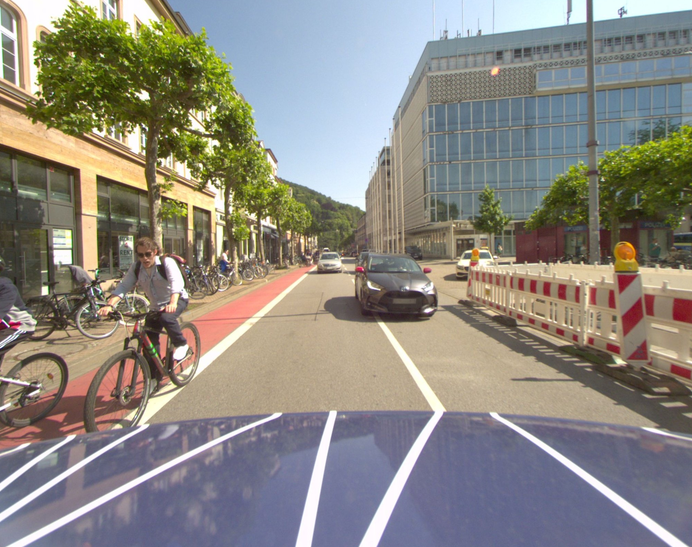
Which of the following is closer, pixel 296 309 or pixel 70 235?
pixel 296 309

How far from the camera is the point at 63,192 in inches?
418

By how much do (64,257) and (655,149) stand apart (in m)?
21.1

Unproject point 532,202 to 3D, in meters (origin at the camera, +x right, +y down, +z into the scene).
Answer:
(25.08, -9.66, 42.95)

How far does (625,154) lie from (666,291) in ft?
40.6

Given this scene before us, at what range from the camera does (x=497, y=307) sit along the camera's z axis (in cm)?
749

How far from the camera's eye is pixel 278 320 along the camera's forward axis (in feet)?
25.8

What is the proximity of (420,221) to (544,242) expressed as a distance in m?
26.8

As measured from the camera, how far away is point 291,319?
795 cm

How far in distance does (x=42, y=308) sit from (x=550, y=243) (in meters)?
27.4

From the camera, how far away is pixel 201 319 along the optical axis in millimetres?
8322

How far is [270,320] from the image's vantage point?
313 inches

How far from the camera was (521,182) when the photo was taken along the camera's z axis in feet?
139

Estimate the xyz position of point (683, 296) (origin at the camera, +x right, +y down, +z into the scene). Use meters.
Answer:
(5.80, 0.38, 5.68)

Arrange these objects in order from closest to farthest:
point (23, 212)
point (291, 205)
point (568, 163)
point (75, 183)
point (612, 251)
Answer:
point (23, 212), point (75, 183), point (612, 251), point (291, 205), point (568, 163)

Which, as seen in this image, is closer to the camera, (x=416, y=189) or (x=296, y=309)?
(x=296, y=309)

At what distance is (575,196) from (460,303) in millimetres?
10361

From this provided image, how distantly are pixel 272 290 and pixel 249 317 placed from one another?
5730 mm

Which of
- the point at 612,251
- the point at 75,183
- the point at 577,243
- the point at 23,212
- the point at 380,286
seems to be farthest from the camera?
the point at 577,243

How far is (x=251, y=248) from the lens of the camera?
3509cm

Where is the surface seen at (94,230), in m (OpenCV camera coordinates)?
(-9.56, -1.62, 11.38)

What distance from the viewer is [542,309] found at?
5.79 m
